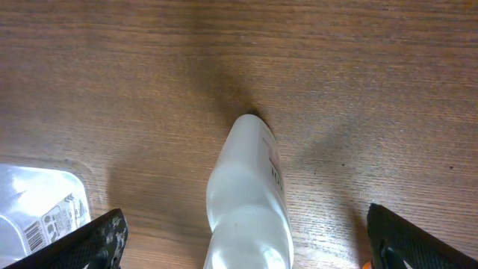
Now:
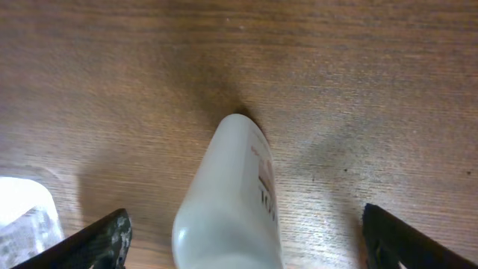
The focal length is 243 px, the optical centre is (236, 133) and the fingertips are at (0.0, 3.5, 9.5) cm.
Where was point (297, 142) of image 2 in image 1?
[300, 139]
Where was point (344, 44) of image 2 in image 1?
[339, 56]
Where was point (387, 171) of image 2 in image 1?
[379, 166]
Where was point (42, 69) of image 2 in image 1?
[88, 76]
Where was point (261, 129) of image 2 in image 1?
[270, 128]
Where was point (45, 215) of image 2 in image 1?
[80, 203]
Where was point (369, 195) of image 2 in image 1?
[364, 188]
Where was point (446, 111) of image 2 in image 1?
[427, 113]
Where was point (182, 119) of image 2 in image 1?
[202, 119]
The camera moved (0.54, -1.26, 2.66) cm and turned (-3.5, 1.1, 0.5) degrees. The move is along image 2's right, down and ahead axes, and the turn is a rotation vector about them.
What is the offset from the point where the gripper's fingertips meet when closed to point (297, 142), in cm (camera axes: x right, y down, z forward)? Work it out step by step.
In image 1: (300, 139)
Lens distortion: small
Without the rotation = (300, 139) rotated by (3.5, -1.1, -0.5) degrees = (295, 124)
Shift in y = 124 - 142 = -18 px
Pixels from centre = 124 - 133 = -9 px
Depth = (focal length × move down - pixels from centre × move ahead) / shift = (243 × (-1.26) - (-9) × 2.66) / (-18) = (-306.18 - (-23.94)) / (-18) = -282.24 / (-18) = 15.7 cm
Right of the camera = (x - centre x) × depth / focal length = (297 - 236) × 15.7 / 243 = 3.9 cm
Down from the camera = (y - centre y) × depth / focal length = (142 - 133) × 15.7 / 243 = 0.6 cm
From the fingertips = (right, down, depth) - fingertips = (3.9, 0.6, 15.7) - (0.0, 3.5, 9.5) = (3.9, -2.9, 6.2) cm
Would the fingertips close on that exact spot? no
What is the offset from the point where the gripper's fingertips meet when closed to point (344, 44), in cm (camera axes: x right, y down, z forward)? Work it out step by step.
In image 1: (339, 56)
Lens distortion: small
Without the rotation = (339, 56) rotated by (3.5, -1.1, -0.5) degrees = (335, 39)
Shift in x = 335 - 344 = -9 px, too small to triangulate
Estimated depth ≈ 13.6 cm
Right of the camera = (x - centre x) × depth / focal length = (344 - 236) × 13.6 / 243 = 6.0 cm
Down from the camera = (y - centre y) × depth / focal length = (44 - 133) × 13.6 / 243 = -5.0 cm
From the fingertips = (right, down, depth) - fingertips = (6.0, -5.0, 13.6) - (0.0, 3.5, 9.5) = (6.0, -8.5, 4.1) cm
Would the fingertips close on that exact spot? no
